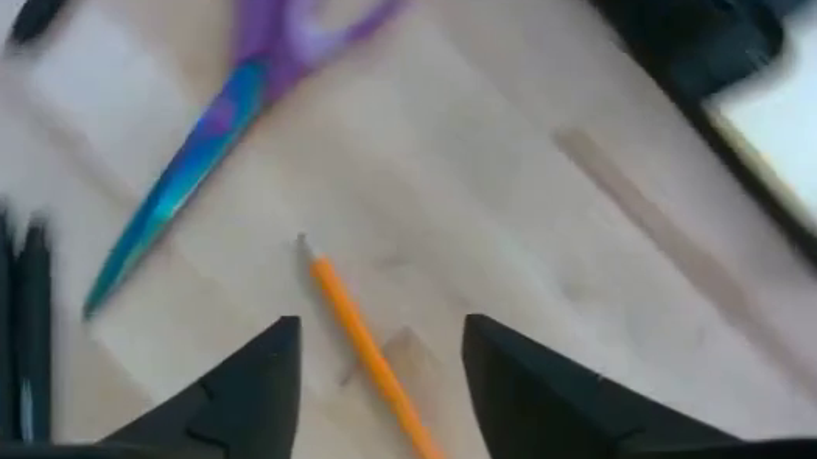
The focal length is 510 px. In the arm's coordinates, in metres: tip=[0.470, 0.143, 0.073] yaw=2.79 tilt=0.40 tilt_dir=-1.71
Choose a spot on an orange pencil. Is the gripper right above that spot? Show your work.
Orange pencil: at (385, 386)
Spot straight below the gripper: (392, 313)
Error right in the image ≈ -0.003 m
Error up in the image ≈ -0.027 m
Image right, in the arm's axes = (cos(yaw), sin(yaw)) = (cos(2.79), sin(2.79)) = (-0.939, 0.344)
Image up, in the arm's axes = (-sin(yaw), cos(yaw)) = (-0.344, -0.939)
Move = error right × image right + error up × image up = -0.003 × (-0.939, 0.344) + (-0.027) × (-0.344, -0.939) = (0.012, 0.024) m
New position = tip + move = (0.470, 0.143) + (0.012, 0.024) = (0.482, 0.167) m
Distance to move = √(0.012² + 0.024²) = 0.027 m
Lined up (within 0.02 m)? 0.027 ≥ 0.02, so no
